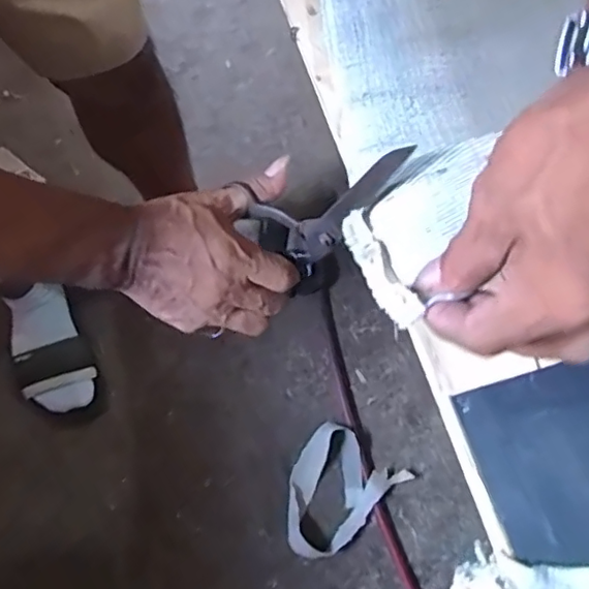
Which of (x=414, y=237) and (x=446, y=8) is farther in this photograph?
(x=446, y=8)

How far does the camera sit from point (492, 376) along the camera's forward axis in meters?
0.395

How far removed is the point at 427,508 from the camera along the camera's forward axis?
2.834 ft

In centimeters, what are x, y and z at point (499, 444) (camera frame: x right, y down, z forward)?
(13.0, 9.5, 37.8)

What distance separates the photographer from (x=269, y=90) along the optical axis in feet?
3.696

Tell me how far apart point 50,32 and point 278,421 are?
0.594 m

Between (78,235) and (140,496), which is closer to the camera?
(78,235)

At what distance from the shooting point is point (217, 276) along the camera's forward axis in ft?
1.291

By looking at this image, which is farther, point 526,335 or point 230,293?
point 230,293

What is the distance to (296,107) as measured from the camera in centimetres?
109.9

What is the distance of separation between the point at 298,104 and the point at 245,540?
0.749m

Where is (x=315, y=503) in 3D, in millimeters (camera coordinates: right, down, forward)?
(30, 301, 856)

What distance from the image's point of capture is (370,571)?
32.73 inches

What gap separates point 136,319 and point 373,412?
396mm

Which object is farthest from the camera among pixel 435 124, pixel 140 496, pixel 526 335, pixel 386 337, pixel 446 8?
pixel 386 337

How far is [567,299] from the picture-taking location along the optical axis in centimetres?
21.1

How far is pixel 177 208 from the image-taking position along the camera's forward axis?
40.3cm

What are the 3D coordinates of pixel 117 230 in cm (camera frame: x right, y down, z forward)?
(-11.5, -4.1, 38.7)

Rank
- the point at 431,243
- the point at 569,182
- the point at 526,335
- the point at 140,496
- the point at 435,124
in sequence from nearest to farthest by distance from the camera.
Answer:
the point at 569,182
the point at 526,335
the point at 431,243
the point at 435,124
the point at 140,496

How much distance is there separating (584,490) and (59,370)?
0.764 metres

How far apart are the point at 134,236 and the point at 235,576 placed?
0.609 metres

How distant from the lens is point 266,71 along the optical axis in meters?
1.144

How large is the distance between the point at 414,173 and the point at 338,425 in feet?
2.012
